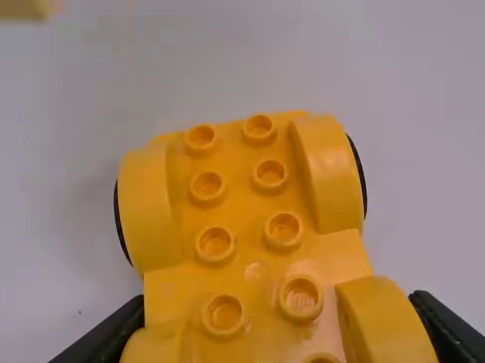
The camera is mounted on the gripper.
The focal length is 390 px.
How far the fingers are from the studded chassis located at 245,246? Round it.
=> 0.02 m
